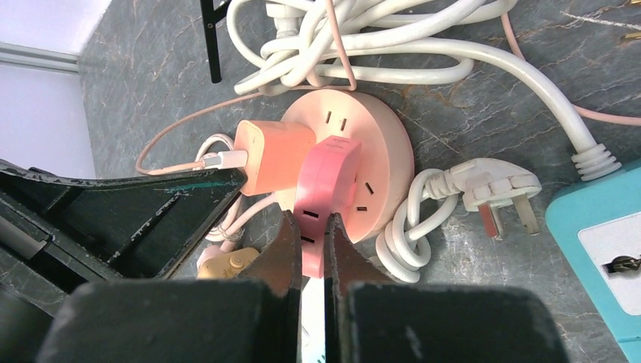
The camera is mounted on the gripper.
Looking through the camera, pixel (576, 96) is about 5.8 inches away.
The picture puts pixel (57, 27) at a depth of 21.7 inches.
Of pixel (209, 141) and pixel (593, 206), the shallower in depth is pixel (593, 206).
